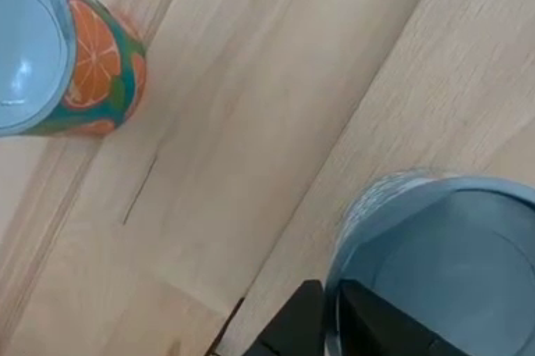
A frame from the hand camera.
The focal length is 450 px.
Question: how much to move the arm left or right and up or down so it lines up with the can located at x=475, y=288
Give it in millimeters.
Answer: right by 35 / up by 2

